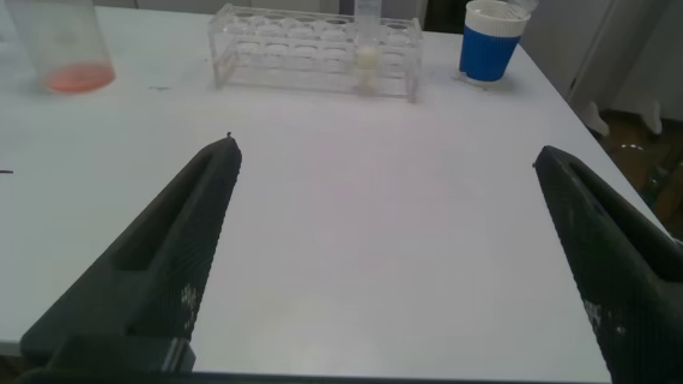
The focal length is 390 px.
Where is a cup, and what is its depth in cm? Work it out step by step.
Position in the image: (493, 30)
Endpoints: (467, 78), (502, 2)
Apparent span = √((502 - 467)² + (78 - 2)²) = 84 px
Physical span ≈ 10.3 cm
Distance from the camera = focal length × physical span / apparent span = 390 × 10.3 / 84 = 47.8 cm
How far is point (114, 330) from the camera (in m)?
0.061
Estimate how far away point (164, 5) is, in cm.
134.1
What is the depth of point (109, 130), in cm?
38.0
